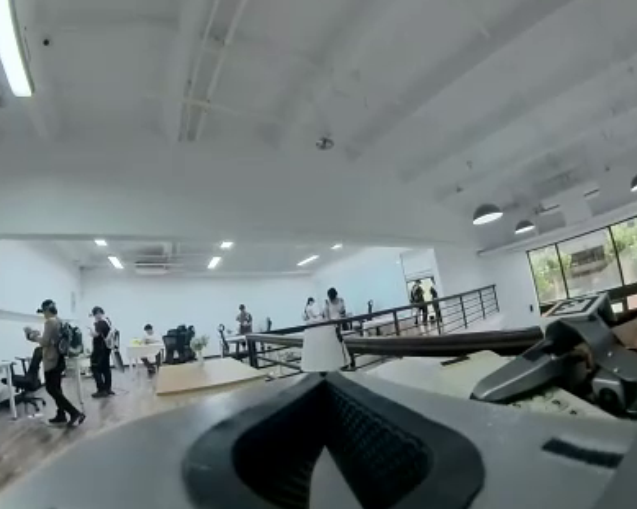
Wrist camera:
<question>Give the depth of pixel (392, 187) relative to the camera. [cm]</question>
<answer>It's 483.2 cm away.</answer>
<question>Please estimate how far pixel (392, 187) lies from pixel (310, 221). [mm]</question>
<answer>Roughly 2206 mm in a straight line.</answer>
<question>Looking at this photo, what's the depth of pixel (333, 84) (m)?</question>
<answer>Its depth is about 2.643 m.</answer>
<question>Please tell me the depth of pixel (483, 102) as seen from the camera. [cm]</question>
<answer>Roughly 301.8 cm.</answer>
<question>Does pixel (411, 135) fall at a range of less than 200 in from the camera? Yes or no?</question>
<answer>yes</answer>
